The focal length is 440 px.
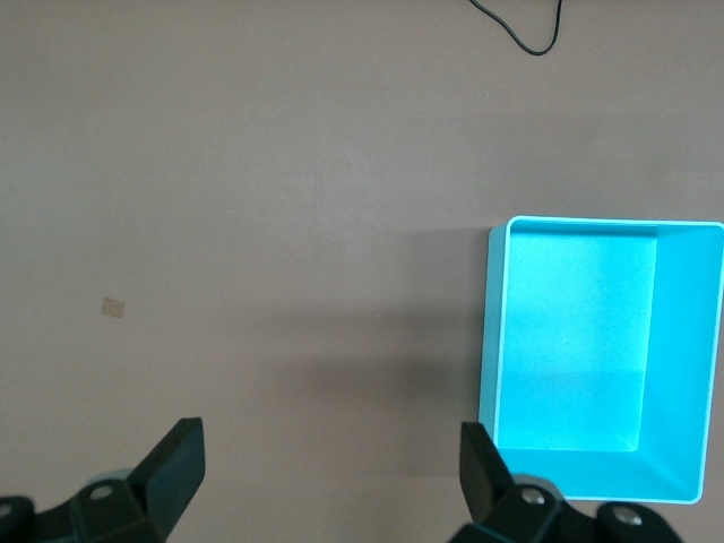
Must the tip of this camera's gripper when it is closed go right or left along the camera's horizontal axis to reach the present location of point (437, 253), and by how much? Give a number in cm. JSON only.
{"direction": "right", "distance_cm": 10.6}

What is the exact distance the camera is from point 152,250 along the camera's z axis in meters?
0.579

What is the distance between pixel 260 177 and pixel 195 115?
116mm

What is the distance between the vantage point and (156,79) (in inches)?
22.24

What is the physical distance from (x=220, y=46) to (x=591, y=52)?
48.0 centimetres

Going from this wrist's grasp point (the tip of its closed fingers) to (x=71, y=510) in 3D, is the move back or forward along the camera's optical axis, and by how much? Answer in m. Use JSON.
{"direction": "back", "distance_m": 0.062}

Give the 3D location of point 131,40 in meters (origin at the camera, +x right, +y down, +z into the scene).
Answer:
(-0.302, -0.302, 0.562)

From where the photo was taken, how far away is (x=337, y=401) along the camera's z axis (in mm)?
590

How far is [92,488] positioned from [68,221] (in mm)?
587

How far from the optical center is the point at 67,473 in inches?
23.58

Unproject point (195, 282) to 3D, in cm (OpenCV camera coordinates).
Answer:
(-22.6, 1.2, 58.2)

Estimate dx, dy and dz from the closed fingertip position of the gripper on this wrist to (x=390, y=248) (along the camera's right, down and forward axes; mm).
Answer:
(45, -93, 414)

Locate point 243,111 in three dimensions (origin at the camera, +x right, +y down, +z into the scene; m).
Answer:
(-0.157, -0.211, 0.567)

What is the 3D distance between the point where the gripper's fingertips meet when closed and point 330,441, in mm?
464

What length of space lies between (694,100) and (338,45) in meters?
0.467

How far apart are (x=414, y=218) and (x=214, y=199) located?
26.4cm

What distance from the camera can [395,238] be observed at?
0.577 metres

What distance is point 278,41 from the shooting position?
1.841 feet

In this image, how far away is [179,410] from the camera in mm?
592

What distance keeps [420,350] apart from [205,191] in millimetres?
353

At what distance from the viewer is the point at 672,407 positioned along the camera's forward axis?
532mm

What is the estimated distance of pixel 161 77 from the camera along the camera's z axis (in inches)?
22.23
